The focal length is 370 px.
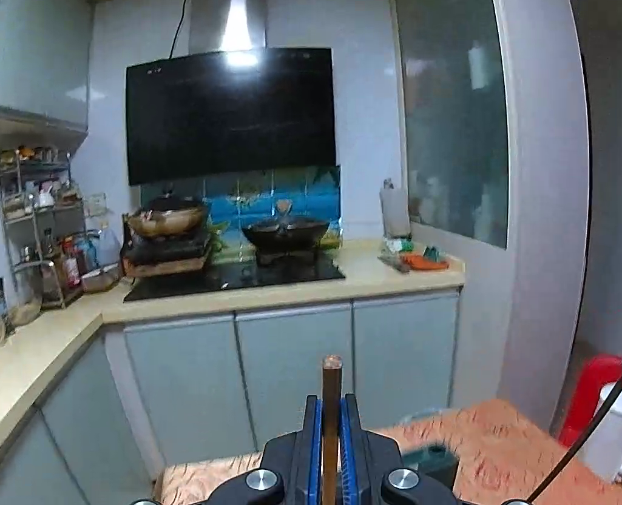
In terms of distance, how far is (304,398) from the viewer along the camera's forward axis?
1.19m

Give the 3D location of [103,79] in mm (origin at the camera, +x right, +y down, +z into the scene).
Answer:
(-928, -824, 1380)

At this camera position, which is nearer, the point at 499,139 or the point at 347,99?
the point at 499,139

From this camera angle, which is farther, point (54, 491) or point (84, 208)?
point (84, 208)

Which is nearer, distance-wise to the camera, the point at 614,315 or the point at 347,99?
the point at 347,99

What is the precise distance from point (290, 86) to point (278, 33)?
0.33 m

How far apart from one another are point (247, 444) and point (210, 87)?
136.5 cm

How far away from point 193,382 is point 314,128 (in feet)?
3.47

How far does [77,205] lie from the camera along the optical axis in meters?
1.35

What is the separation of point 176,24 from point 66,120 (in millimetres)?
626

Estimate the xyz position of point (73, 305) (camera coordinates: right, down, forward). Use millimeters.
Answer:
(-846, 152, 1132)

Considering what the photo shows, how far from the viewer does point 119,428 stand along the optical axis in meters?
1.02

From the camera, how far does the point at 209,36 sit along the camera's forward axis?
1352 millimetres

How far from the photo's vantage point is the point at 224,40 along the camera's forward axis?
1.36 m

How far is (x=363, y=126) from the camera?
160.6cm

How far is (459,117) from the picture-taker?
114.0 centimetres

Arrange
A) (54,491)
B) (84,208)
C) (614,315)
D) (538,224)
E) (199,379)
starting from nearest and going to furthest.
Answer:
(54,491)
(538,224)
(199,379)
(84,208)
(614,315)

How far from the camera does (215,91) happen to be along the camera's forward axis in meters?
1.37

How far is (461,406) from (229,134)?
1.36 m

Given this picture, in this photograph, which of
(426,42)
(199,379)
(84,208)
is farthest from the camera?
(84,208)

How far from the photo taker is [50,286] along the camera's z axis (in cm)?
107.3

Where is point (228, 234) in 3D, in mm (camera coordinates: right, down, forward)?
(-357, -82, 1603)

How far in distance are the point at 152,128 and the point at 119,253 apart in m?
0.54
